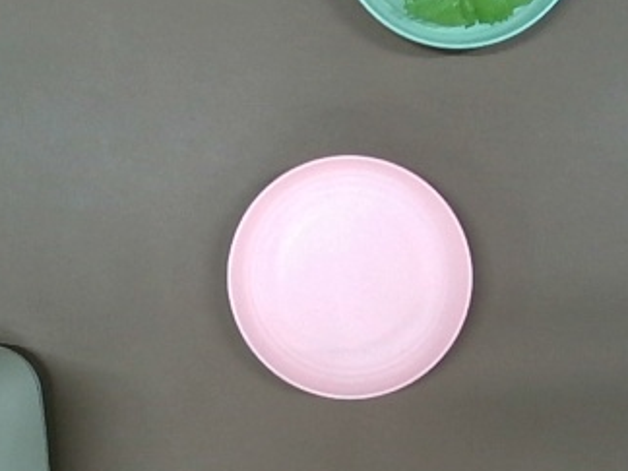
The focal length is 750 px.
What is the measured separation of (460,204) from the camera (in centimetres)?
63.2

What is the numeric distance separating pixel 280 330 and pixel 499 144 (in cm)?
24.0

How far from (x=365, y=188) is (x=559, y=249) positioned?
17.1cm

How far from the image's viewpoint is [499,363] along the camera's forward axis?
2.082 ft

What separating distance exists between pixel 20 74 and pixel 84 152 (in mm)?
84

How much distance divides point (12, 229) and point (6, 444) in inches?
7.30

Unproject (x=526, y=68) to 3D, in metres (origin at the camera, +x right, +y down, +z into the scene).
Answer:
(0.174, -0.136, 0.624)

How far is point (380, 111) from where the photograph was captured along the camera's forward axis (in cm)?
63.2

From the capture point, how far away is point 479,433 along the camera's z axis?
63.7cm

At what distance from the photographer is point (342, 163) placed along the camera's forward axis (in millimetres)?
617

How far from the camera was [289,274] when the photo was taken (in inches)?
25.09

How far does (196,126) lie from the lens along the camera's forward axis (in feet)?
2.10

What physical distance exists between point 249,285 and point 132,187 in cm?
13.1

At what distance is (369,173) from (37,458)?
0.37 meters

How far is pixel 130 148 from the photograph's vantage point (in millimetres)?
645

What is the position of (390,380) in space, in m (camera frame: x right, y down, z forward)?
(0.064, 0.122, 0.619)

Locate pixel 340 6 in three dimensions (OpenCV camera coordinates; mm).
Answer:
(22, -186, 630)

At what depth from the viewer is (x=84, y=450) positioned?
657 mm
